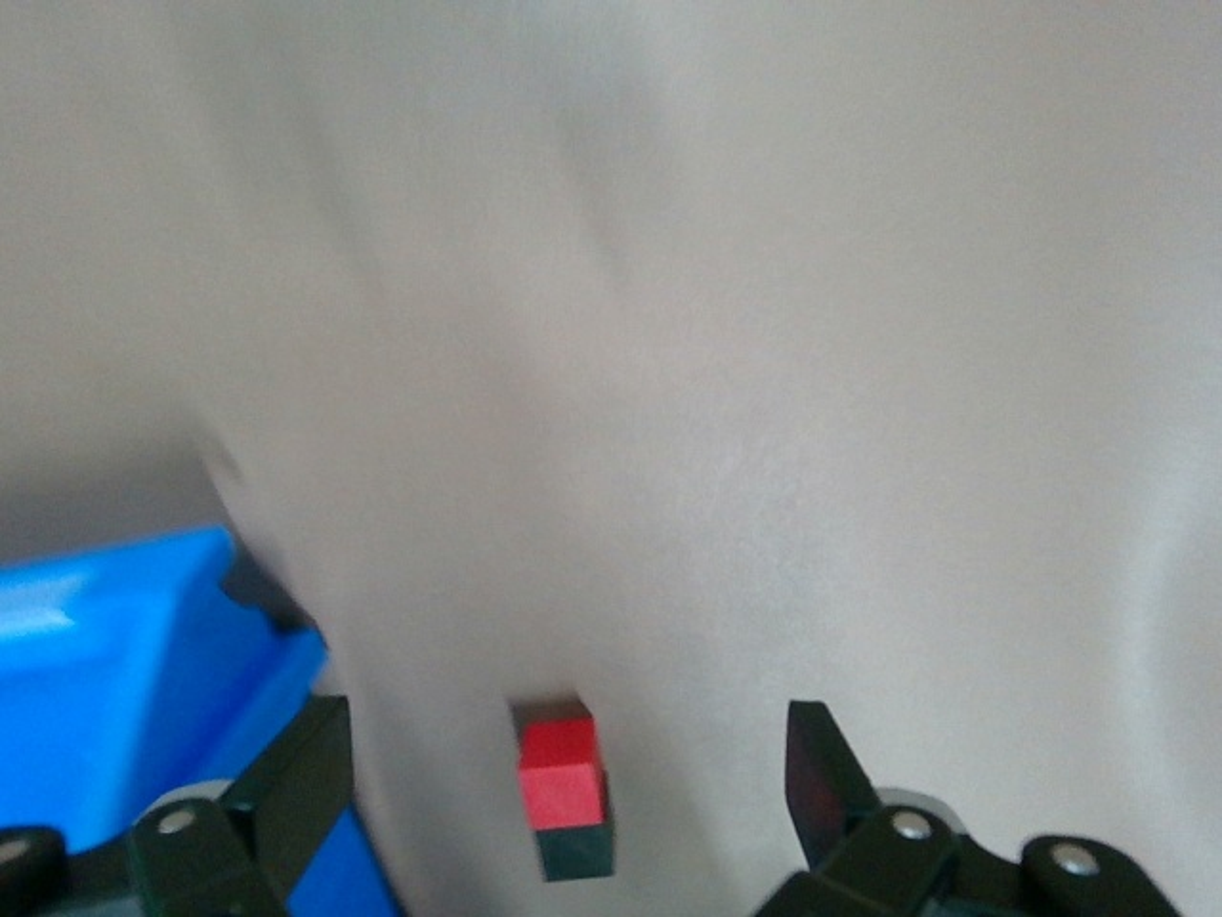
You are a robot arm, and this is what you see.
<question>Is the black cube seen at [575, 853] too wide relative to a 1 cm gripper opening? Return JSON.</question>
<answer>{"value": true}</answer>
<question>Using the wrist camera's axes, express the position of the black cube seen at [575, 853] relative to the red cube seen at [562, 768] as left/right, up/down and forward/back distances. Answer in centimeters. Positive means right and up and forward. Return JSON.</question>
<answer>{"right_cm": 0.5, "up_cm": -4.3, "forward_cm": 1.3}</answer>
